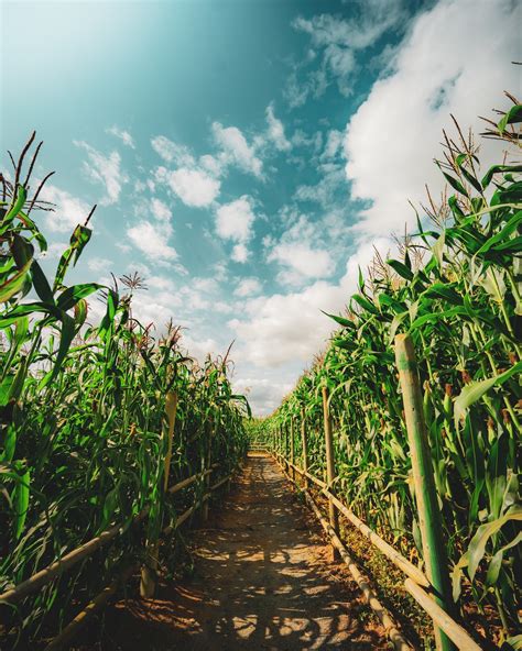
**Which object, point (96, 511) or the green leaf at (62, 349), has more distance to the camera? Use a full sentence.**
Measured from the camera, the farther of point (96, 511) and the green leaf at (62, 349) is point (96, 511).

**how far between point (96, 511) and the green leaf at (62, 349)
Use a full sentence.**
The green leaf at (62, 349) lies at a distance from point (96, 511) of about 1.184 m.

